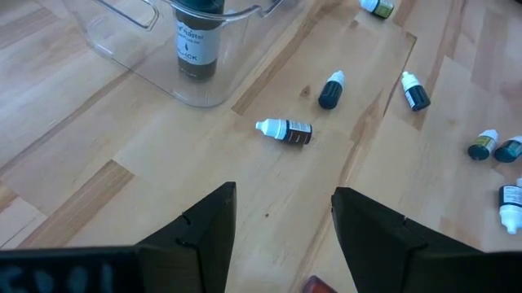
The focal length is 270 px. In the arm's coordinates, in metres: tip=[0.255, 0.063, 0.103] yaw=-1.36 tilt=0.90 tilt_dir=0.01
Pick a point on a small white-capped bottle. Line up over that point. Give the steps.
Small white-capped bottle: pixel (292, 131)
Going straight down, the gripper lands at: (242, 242)
Error right in the picture ≈ 0.035 m
Error up in the picture ≈ 0.090 m
Picture right, in the arm's axes = (cos(yaw), sin(yaw)) = (cos(-1.36), sin(-1.36)) = (0.209, -0.978)
Picture up, in the arm's axes = (-sin(yaw), cos(yaw)) = (0.978, 0.209)
Move = error right · picture right + error up · picture up = 0.035 · (0.209, -0.978) + 0.090 · (0.978, 0.209) = (0.095, -0.015) m
New position = tip + move = (0.255, 0.063) + (0.095, -0.015) = (0.350, 0.048) m
Length of the move = √(0.095² + (-0.015)²) = 0.096 m
Lined up to begin with (within 0.02 m)? 0.096 ≥ 0.02, so no
